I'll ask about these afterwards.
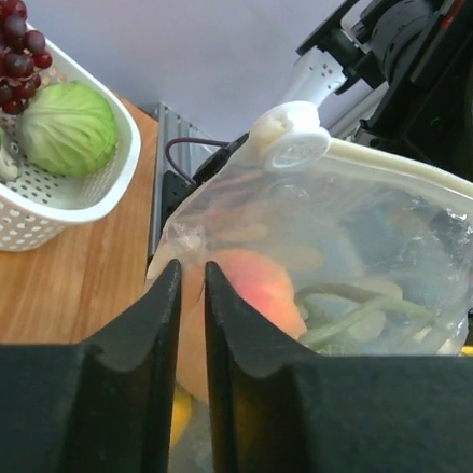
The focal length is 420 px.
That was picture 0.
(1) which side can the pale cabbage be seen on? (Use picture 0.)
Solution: left
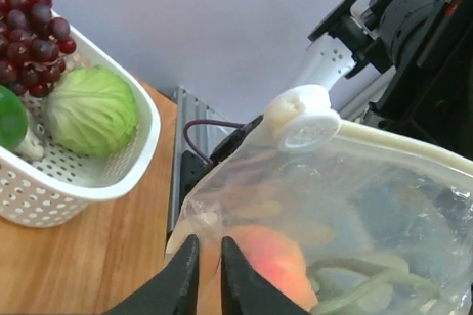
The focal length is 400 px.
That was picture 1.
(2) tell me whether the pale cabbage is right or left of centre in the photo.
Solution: left
